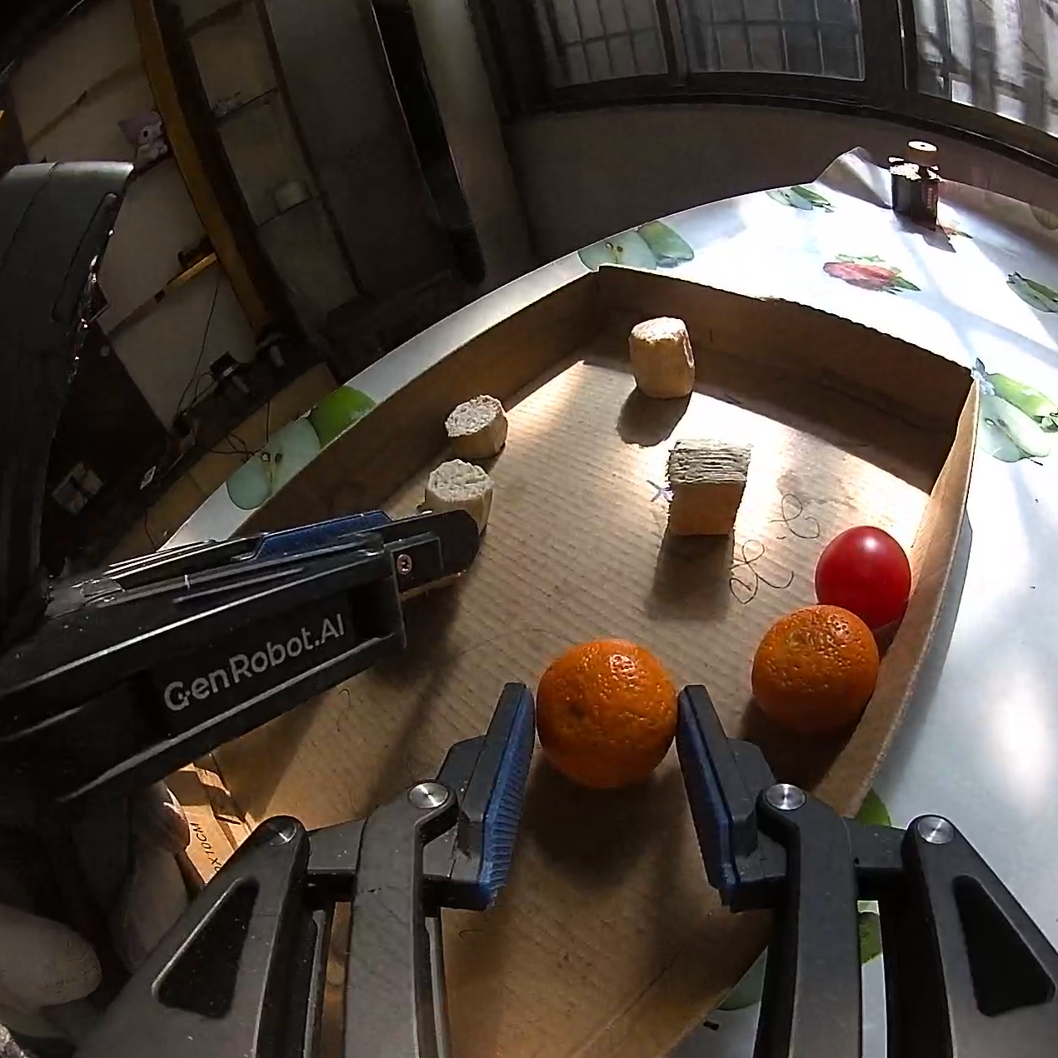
> If the camera were focused on the beige peeled coconut-like fruit near x=476, y=427, would switching to the orange near x=606, y=706 mean focusing nearer?
Yes.
> If the camera were focused on the orange near x=606, y=706, would switching to the beige peeled coconut-like fruit near x=476, y=427 mean focusing farther away?
Yes.
